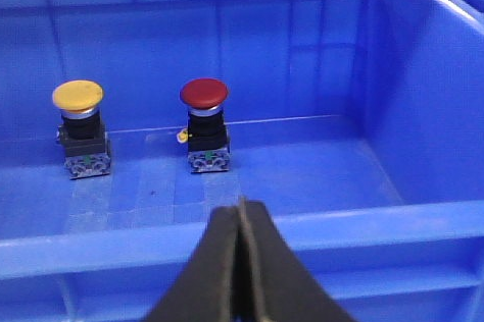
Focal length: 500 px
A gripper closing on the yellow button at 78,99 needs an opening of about 38 mm.
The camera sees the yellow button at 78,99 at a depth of 381 mm.
